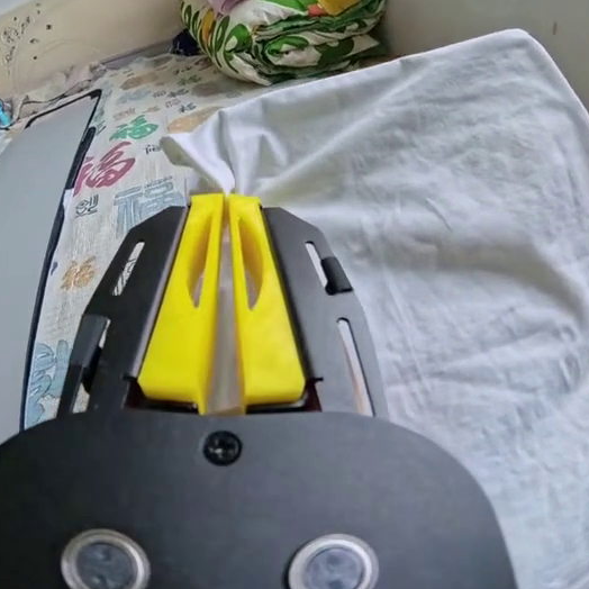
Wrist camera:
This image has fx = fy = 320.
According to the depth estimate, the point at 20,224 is 929 millimeters from the camera.
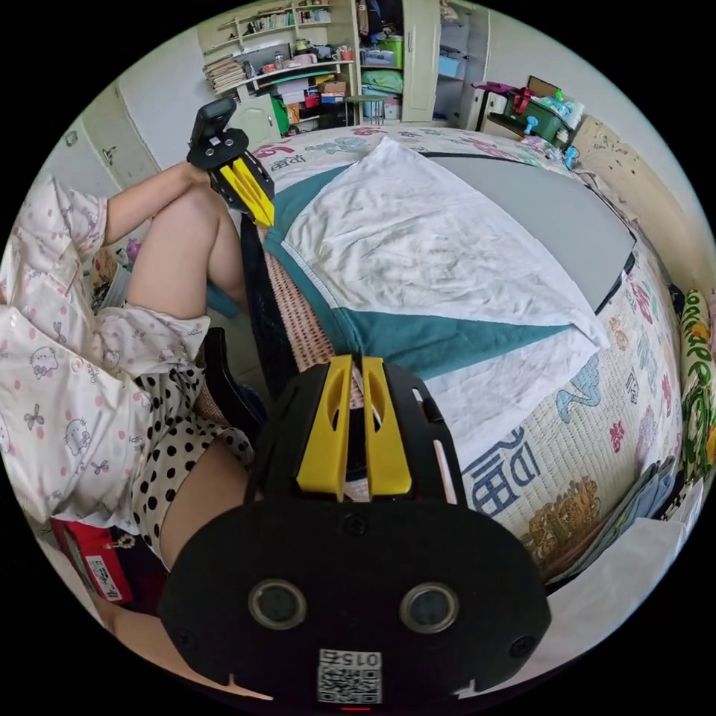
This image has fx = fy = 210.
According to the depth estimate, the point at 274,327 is 404 millimeters from the camera.
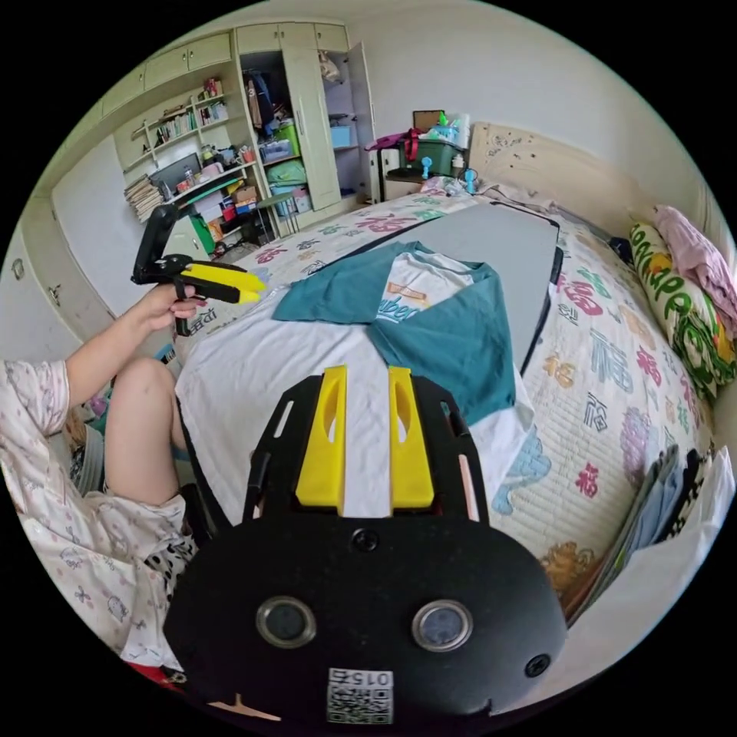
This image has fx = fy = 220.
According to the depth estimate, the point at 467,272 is 736 millimeters from the camera.
